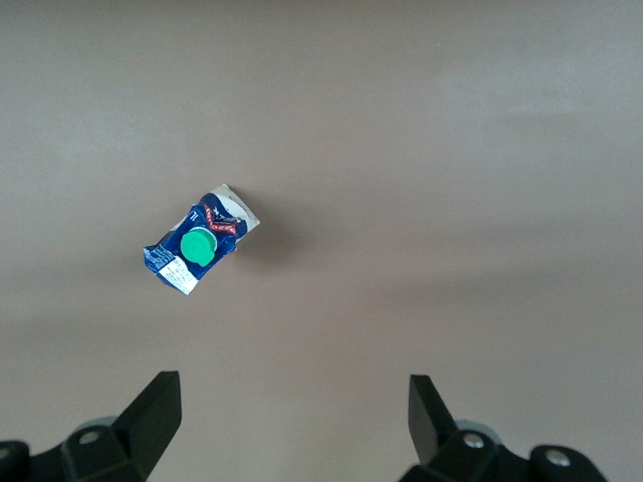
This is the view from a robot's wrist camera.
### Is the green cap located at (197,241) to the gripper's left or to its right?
Left

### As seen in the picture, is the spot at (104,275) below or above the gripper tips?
Above

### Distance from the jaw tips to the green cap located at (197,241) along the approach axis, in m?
0.212 m

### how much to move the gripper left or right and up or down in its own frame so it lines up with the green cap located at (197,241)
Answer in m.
Left 0.107 m / up 0.037 m

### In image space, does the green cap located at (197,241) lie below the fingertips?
No

